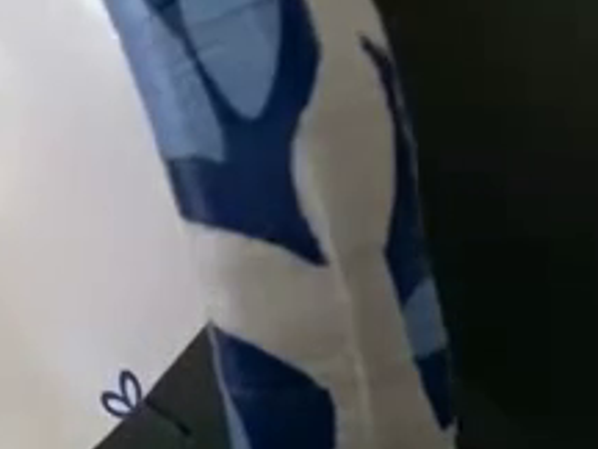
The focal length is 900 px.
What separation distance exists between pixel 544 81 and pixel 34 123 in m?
0.172

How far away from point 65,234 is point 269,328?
0.344 feet

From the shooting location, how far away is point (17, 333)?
0.535 ft

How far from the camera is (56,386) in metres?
0.160

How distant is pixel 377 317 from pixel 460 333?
230 millimetres

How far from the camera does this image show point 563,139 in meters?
0.274

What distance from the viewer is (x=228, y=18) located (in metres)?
0.055

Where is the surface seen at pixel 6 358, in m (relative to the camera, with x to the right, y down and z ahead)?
(-0.055, 0.025, 0.165)

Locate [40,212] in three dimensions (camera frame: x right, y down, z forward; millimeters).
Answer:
(-47, -2, 158)

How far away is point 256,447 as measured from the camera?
0.062 m

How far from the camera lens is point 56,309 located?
0.521ft

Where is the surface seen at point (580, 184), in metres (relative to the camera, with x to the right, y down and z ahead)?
(0.081, -0.012, 0.272)

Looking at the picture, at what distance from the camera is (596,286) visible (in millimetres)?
271

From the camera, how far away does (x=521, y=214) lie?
27.8 centimetres

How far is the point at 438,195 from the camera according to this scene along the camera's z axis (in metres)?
0.287
